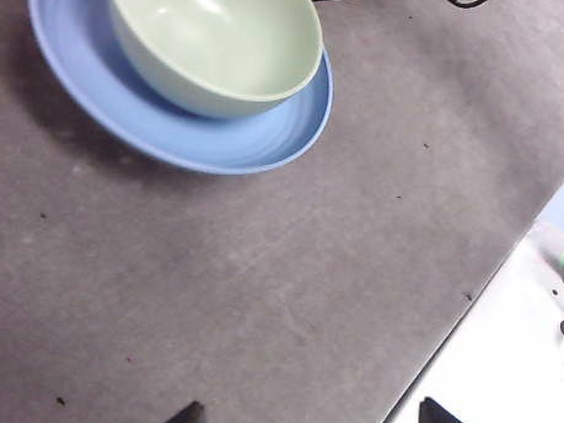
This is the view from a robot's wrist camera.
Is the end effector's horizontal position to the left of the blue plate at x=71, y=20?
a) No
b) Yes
a
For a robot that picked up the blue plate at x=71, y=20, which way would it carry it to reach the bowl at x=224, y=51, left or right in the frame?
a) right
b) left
a
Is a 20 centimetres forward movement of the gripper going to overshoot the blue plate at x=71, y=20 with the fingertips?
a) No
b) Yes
a
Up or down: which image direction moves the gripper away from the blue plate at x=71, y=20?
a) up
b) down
b
